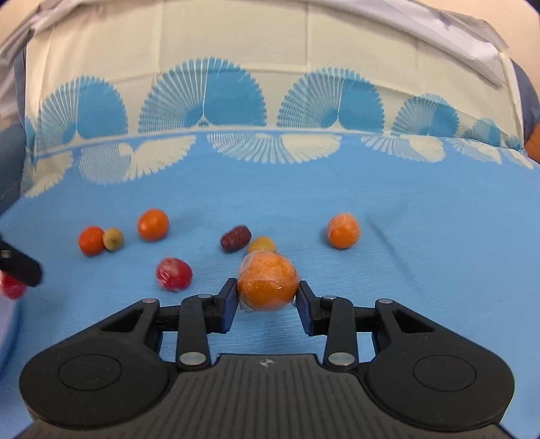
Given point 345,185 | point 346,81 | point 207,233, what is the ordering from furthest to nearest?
point 346,81 → point 345,185 → point 207,233

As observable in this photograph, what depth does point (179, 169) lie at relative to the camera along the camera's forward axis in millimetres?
407

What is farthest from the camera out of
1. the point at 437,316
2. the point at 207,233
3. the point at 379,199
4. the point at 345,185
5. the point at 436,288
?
the point at 345,185

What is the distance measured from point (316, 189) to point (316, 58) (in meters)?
0.347

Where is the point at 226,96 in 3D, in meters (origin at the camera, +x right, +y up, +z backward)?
(-0.088, 0.278, -0.482)

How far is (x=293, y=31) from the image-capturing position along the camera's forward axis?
43.4cm

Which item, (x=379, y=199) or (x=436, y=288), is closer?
(x=436, y=288)

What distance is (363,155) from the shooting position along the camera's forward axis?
44.9cm

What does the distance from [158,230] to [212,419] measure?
254 mm

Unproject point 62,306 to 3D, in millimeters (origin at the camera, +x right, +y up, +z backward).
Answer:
(-212, -82, -187)

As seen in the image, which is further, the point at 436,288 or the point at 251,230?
the point at 251,230

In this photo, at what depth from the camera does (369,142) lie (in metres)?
0.504

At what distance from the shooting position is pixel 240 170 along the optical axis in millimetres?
398

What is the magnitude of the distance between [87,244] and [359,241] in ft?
1.034

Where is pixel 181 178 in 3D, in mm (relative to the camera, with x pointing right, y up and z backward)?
(-139, 78, -383)

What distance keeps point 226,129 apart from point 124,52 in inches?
12.12

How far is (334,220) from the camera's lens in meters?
0.260

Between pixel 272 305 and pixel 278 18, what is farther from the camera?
pixel 278 18

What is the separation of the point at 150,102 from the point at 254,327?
498 mm

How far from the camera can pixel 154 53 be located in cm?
40.5

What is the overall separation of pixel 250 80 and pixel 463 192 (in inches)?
18.88

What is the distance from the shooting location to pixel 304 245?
0.263 m

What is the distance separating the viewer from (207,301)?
0.100 meters
